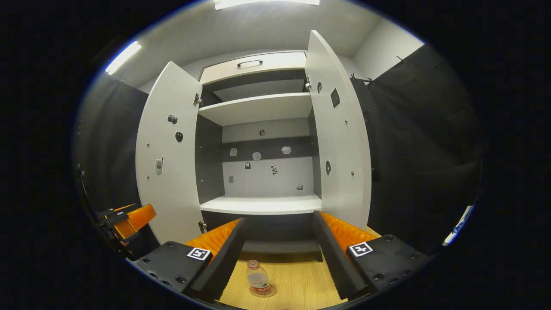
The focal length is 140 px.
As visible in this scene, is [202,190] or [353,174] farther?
[202,190]

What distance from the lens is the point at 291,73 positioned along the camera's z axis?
50.1 cm

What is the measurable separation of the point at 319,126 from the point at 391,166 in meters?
0.921

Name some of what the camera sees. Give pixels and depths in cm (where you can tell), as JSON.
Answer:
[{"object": "wooden floor", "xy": [297, 284]}, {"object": "small clear bottle", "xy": [258, 279]}, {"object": "white cabinet", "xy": [260, 202], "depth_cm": 58.5}]

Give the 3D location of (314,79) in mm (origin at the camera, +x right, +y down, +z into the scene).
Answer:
(126, -295, 375)

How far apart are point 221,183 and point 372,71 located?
248.9cm

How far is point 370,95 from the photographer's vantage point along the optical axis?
0.960 m

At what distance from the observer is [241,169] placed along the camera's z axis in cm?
78.7

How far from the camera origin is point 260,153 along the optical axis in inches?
30.93

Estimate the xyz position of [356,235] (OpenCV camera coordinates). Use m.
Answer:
(0.064, 0.070, 0.080)

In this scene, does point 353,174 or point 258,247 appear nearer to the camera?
point 353,174

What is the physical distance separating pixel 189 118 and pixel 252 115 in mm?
313

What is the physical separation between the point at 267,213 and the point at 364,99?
1291 mm

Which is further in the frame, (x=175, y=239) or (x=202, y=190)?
(x=202, y=190)

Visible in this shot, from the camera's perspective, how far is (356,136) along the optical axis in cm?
19.3

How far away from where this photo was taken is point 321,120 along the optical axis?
39.2 cm

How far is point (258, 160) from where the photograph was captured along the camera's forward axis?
78.5 centimetres

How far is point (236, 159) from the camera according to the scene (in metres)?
0.788
